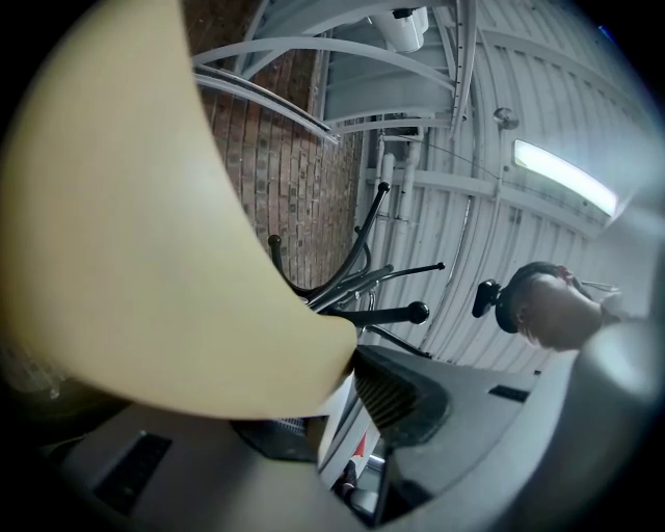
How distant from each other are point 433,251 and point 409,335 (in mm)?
1079

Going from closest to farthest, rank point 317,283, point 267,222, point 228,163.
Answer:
point 228,163 → point 267,222 → point 317,283

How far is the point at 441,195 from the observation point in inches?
49.08

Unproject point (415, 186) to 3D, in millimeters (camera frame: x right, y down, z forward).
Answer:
(788, -812, 1346)

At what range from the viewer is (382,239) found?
127.7 centimetres

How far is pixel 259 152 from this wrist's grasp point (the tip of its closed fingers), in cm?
72.1

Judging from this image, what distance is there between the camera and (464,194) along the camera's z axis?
1127 mm

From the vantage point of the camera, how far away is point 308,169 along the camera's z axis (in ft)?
2.478

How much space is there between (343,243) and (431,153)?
4.066 feet

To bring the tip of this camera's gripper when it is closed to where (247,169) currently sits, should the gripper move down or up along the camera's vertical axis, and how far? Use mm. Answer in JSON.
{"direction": "up", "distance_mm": 431}

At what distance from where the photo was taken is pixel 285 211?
0.714 meters

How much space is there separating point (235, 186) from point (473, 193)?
66.52 inches

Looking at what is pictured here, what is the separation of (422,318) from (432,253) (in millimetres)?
1604

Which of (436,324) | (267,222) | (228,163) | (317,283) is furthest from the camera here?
(436,324)

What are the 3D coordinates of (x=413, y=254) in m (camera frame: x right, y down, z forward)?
(0.818, -0.156, 1.545)

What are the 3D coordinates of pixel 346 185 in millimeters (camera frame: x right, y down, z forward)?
(89, -640, 1119)

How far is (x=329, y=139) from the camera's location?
0.695 m

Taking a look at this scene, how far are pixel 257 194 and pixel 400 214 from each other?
3.309 feet

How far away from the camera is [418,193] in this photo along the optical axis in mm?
1353

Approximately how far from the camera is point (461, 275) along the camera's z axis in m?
1.325

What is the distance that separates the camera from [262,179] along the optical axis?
0.561 metres

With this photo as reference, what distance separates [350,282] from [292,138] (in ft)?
2.464

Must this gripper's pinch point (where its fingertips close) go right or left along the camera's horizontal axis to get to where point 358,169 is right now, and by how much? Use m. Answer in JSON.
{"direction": "right", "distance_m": 0.201}

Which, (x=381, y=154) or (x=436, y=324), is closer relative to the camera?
(x=381, y=154)

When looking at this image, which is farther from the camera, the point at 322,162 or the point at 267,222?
the point at 322,162

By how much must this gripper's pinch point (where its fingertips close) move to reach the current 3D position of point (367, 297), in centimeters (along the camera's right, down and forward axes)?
(31.0, 23.0, 139.8)

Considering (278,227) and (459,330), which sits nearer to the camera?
(278,227)
